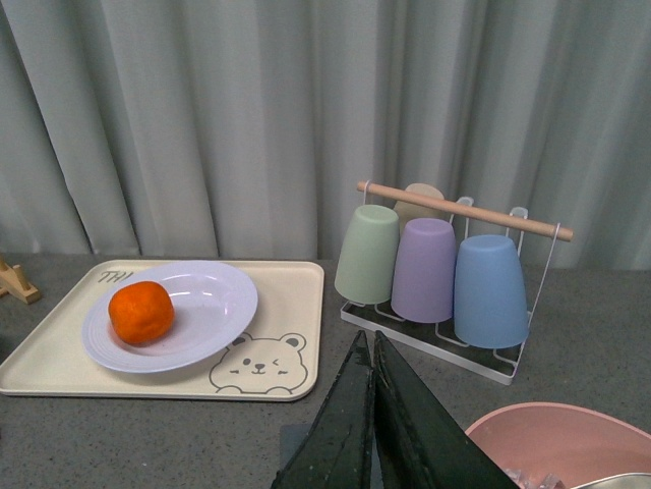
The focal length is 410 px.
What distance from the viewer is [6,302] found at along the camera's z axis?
2.007ft

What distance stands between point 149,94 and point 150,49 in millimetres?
58

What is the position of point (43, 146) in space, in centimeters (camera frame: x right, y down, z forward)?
(-43.6, -15.9, 61.9)

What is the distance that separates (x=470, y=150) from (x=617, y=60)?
216 mm

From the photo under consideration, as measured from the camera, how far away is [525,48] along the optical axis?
53.9cm

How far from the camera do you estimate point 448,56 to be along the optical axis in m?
0.550

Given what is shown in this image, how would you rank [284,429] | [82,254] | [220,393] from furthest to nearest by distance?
[82,254] → [220,393] → [284,429]

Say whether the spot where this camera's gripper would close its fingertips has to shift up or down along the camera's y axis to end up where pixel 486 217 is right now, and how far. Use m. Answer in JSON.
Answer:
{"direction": "up", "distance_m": 0.059}

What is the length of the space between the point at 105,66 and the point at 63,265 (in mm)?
345

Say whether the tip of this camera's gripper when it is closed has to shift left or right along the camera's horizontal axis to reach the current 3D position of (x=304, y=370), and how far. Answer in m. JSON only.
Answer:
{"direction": "left", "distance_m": 0.033}

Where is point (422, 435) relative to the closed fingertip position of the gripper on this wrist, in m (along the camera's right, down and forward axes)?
(0.008, 0.008, -0.034)

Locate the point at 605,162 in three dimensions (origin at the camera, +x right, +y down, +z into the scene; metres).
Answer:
(0.417, -0.129, 0.599)

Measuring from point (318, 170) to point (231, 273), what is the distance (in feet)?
0.699

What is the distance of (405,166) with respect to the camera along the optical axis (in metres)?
0.660

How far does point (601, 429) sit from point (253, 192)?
20.50 inches

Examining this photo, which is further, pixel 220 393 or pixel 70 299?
pixel 70 299

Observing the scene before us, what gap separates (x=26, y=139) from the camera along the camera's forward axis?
1.998ft

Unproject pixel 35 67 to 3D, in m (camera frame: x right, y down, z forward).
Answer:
(-0.388, -0.242, 0.536)

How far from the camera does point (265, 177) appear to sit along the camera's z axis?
2.053 feet

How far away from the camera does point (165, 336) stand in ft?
1.756

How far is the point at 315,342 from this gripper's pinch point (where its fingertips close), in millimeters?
433

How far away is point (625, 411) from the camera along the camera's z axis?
43.4cm

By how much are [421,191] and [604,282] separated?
0.357 m

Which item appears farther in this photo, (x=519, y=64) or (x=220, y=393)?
(x=519, y=64)

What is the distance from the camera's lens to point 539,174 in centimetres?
66.0

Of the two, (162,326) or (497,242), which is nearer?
(497,242)

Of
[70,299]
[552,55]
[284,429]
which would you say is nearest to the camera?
[284,429]
